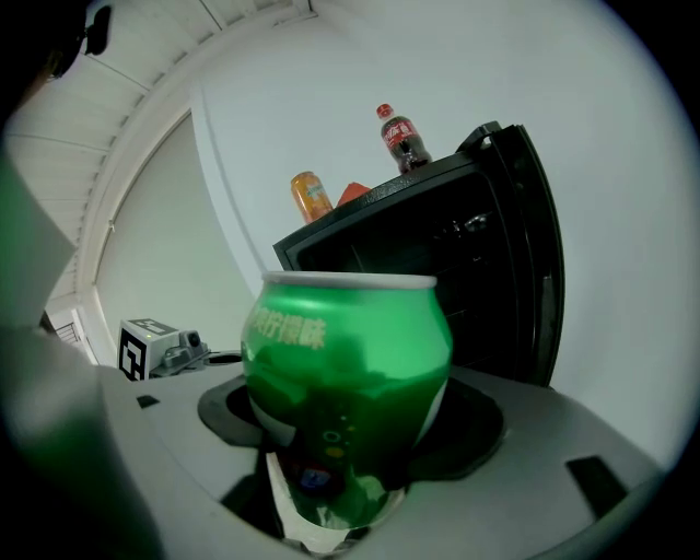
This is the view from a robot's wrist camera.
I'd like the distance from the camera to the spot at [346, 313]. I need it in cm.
7.6 cm

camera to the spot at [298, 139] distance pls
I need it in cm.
48.3 cm

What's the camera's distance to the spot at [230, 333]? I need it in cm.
79.5 cm

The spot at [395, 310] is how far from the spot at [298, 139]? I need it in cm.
69.6 cm

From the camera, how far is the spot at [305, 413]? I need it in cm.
7.1 cm

